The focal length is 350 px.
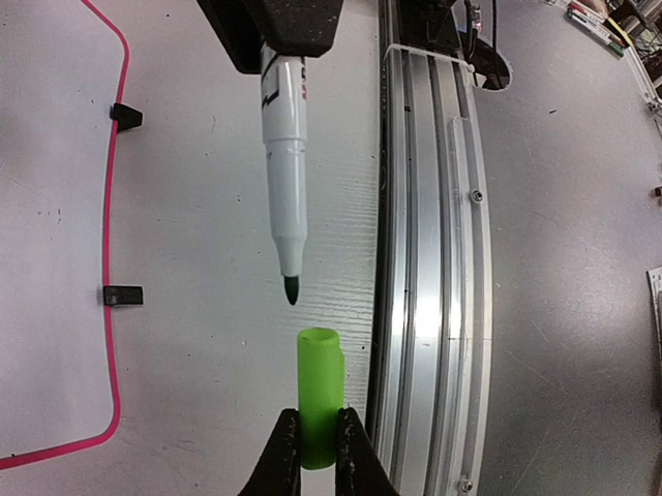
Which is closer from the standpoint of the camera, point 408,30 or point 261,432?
point 261,432

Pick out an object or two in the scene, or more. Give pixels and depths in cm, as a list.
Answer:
- lime-green marker cap (319, 398): 8.4 cm
- aluminium rail (424, 258): 26.9 cm
- green dry-erase marker (283, 155): 7.1 cm

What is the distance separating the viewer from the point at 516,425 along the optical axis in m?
0.24

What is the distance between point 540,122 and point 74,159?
451 millimetres

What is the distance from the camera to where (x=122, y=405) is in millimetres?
216

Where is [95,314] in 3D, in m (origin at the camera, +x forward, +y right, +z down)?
(0.202, -0.154, 0.050)

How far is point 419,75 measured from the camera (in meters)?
0.32

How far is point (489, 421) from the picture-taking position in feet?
0.78

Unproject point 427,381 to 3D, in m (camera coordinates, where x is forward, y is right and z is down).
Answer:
(0.242, 0.079, 0.105)

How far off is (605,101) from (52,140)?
0.65 metres

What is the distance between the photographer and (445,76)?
328 mm

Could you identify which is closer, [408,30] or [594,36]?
[408,30]

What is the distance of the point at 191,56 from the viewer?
1.006 ft

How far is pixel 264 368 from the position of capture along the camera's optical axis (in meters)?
0.24

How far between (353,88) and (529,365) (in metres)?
0.30

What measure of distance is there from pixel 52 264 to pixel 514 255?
35.3cm

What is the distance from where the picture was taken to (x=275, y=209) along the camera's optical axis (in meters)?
0.07

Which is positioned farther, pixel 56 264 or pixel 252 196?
pixel 252 196
